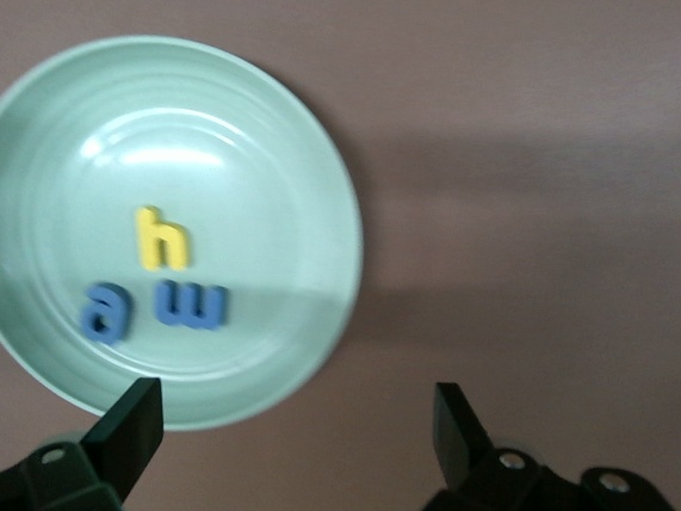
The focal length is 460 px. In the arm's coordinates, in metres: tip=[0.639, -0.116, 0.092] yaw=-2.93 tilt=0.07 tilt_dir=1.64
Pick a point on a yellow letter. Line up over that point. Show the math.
Yellow letter: pixel (161, 239)
Spot straight below the gripper: (310, 322)
Offset right in the picture ≈ -0.078 m
Offset up in the picture ≈ 0.045 m
Picture right, in the arm's axes = (cos(yaw), sin(yaw)) = (cos(-2.93), sin(-2.93)) = (-0.978, -0.210)
Picture up, in the arm's axes = (-sin(yaw), cos(yaw)) = (0.210, -0.978)
Move = offset right × picture right + offset up × picture up = -0.078 × (-0.978, -0.210) + 0.045 × (0.210, -0.978) = (0.086, -0.028) m
Goal = tip + move = (0.639, -0.116) + (0.086, -0.028) = (0.725, -0.144) m
Length of the move = √(0.086² + (-0.028)²) = 0.090 m
Lined up before moving (within 0.02 m)? 0.090 ≥ 0.02, so no
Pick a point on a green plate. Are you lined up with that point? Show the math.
Green plate: pixel (124, 125)
Spot straight below the gripper: (310, 322)
Offset right in the picture ≈ -0.093 m
Offset up in the picture ≈ 0.104 m
Picture right, in the arm's axes = (cos(yaw), sin(yaw)) = (cos(-2.93), sin(-2.93)) = (-0.978, -0.210)
Picture up, in the arm's axes = (-sin(yaw), cos(yaw)) = (0.210, -0.978)
Move = offset right × picture right + offset up × picture up = -0.093 × (-0.978, -0.210) + 0.104 × (0.210, -0.978) = (0.113, -0.082) m
Goal = tip + move = (0.639, -0.116) + (0.113, -0.082) = (0.752, -0.198) m
Length of the move = √(0.113² + (-0.082)²) = 0.140 m
Lined up (within 0.02 m)? 0.140 ≥ 0.02, so no
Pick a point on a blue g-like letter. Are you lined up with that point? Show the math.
Blue g-like letter: pixel (105, 314)
Spot straight below the gripper: (310, 322)
Offset right in the picture ≈ -0.113 m
Offset up in the picture ≈ 0.004 m
Picture right, in the arm's axes = (cos(yaw), sin(yaw)) = (cos(-2.93), sin(-2.93)) = (-0.978, -0.210)
Picture up, in the arm's axes = (-sin(yaw), cos(yaw)) = (0.210, -0.978)
Move = offset right × picture right + offset up × picture up = -0.113 × (-0.978, -0.210) + 0.004 × (0.210, -0.978) = (0.111, 0.020) m
Goal = tip + move = (0.639, -0.116) + (0.111, 0.020) = (0.750, -0.096) m
Length of the move = √(0.111² + 0.020²) = 0.113 m
Lined up (within 0.02 m)? 0.113 ≥ 0.02, so no
